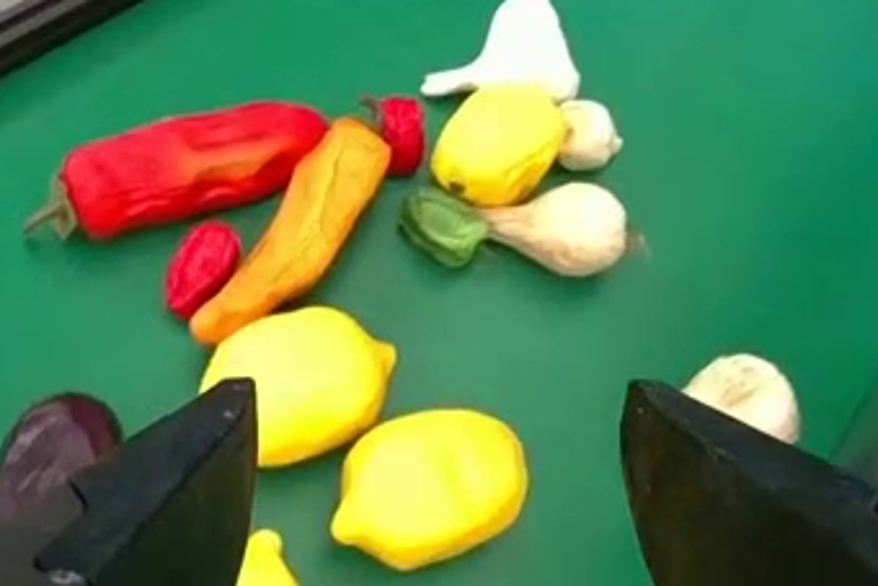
How big is the sideways gap from the hand to the lemon at x=308, y=354, and which way? A rough figure will do. -> Left 22 mm.
Depth of the garlic bulb at x=737, y=385 from the viewer? A rough figure will do. -> 319 mm.
Sideways move to line up with the red pepper at x=197, y=163, please. A rough figure will do. -> Left 69 mm.
